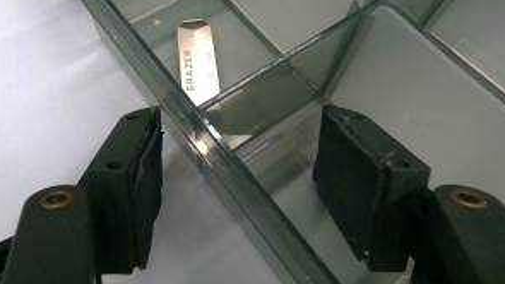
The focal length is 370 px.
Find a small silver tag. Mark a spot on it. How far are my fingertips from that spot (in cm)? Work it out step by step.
Where the fingertips would meet: pixel (250, 143), depth ≈ 11.2 cm
Small silver tag: pixel (197, 65), depth ≈ 11.9 cm
Ahead = object depth - fingertip depth = 11.9 - 11.2 = 0.7 cm
Right of the fingertips ≈ -1.6 cm
Down from the fingertips ≈ -2.5 cm
Straight-line distance = √(ahead² + right² + down²) = √(0.7² + (-1.6)² + (-2.5)²) = 3.0 cm
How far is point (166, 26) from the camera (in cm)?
13.4
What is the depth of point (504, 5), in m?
0.11
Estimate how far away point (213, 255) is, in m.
0.10
